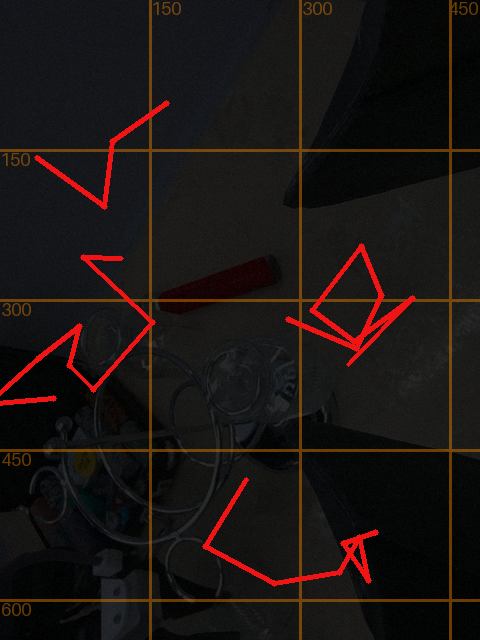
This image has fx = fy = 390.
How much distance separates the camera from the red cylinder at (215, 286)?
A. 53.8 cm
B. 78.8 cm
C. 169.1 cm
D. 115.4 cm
A
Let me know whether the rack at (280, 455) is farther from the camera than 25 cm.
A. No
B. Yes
B
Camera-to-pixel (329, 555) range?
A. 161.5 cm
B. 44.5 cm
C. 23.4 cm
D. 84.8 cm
B
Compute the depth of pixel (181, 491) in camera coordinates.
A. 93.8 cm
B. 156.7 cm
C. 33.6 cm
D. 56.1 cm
D
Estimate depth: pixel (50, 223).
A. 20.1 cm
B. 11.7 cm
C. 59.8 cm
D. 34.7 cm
C
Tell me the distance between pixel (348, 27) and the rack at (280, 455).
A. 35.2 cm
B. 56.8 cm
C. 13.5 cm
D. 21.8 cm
B
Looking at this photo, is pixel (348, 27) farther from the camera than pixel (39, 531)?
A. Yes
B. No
B
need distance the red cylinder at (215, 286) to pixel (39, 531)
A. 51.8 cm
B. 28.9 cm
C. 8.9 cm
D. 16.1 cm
A
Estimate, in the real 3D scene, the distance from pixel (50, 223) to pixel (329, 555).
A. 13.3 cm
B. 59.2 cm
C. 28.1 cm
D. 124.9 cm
B
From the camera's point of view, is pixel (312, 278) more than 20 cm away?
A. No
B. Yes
B
